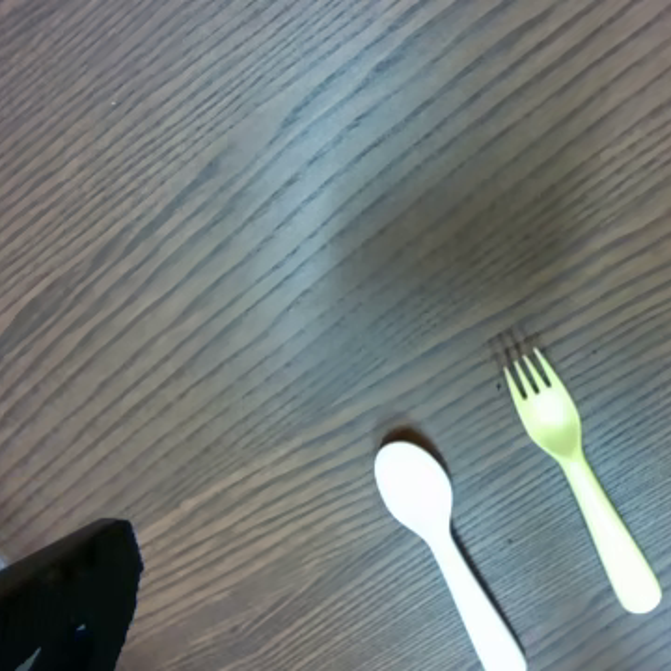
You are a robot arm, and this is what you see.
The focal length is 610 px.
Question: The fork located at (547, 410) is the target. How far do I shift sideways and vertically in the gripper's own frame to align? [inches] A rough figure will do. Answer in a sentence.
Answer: To center the fork located at (547, 410) on the tool axis, the gripper moves 2 inches to the right and 3 inches down.

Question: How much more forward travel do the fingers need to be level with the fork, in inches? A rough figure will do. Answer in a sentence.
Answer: The forward distance from the fingertips along the gripper's axis to the fork is 7 inches.

